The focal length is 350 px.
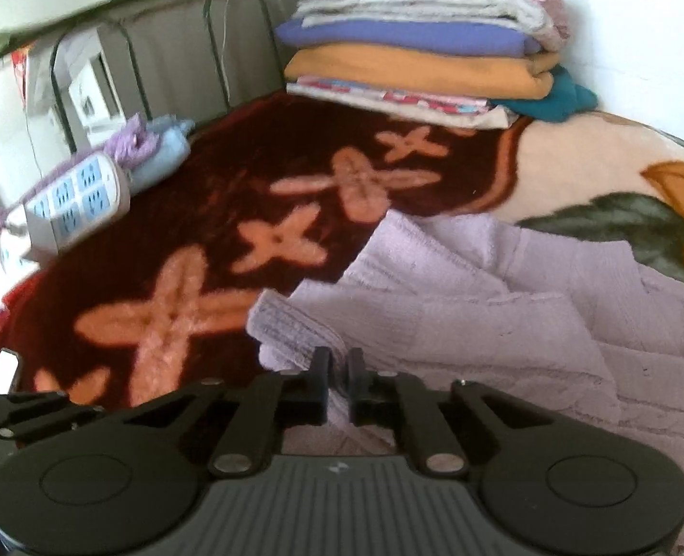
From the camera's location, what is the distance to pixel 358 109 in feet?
1.689

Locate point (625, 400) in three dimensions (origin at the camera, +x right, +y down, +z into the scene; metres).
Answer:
(0.137, 0.059, 0.125)

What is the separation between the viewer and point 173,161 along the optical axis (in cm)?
40.5

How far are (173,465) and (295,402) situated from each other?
4.1cm

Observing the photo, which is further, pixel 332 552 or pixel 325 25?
pixel 325 25

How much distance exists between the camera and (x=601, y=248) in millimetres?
228

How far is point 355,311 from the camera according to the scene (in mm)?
176

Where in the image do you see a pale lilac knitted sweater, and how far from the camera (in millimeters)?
(509, 308), 155 millimeters

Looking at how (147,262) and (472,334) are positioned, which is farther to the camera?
(147,262)

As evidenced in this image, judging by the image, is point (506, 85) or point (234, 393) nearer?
point (234, 393)

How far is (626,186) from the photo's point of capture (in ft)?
1.031

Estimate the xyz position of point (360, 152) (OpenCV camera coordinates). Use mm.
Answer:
(23, -159, 438)

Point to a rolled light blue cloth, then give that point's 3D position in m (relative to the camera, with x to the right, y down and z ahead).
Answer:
(163, 154), at (-0.229, -0.158, 0.400)

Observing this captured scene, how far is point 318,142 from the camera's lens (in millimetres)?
453

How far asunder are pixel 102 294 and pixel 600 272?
41.0 cm

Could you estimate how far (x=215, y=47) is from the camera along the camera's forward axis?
0.524m

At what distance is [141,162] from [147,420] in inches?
16.58

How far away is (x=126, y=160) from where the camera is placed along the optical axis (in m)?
0.377

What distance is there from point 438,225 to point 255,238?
16.3 centimetres
